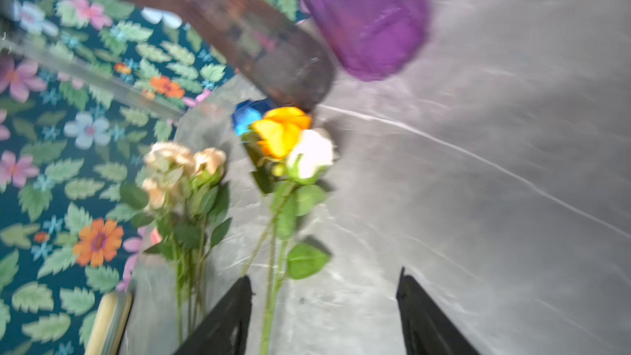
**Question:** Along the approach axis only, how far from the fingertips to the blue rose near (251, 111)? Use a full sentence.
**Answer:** Only counting the approach direction, the blue rose near (251, 111) is forward of the fingertip plane by 25.9 centimetres.

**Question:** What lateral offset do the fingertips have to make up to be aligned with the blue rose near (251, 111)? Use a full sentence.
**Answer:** Taken left-right from the claw, the blue rose near (251, 111) is located 9.8 centimetres to the left.

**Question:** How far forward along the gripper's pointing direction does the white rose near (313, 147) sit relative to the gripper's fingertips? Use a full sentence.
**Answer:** The gripper's remaining advance to be level with the white rose near (313, 147) is 16.4 centimetres.

